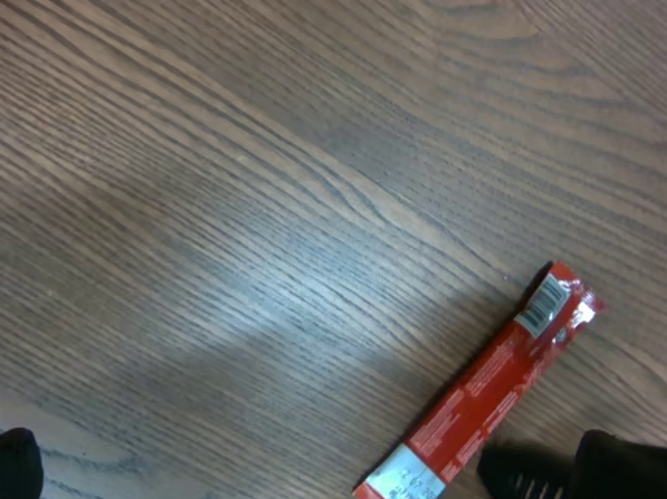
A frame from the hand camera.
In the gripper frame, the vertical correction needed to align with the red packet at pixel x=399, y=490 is 0.118 m down.
